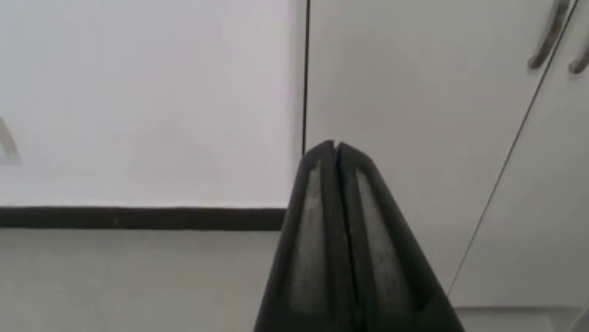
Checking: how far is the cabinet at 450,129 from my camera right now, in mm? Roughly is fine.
552

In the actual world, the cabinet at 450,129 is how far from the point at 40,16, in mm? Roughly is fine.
617

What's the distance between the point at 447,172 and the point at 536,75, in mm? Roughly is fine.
149

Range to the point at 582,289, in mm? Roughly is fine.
800

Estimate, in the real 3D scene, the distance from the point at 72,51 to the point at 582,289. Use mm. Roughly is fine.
898

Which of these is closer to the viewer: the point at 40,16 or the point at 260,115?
point at 40,16

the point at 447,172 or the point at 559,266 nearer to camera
point at 447,172

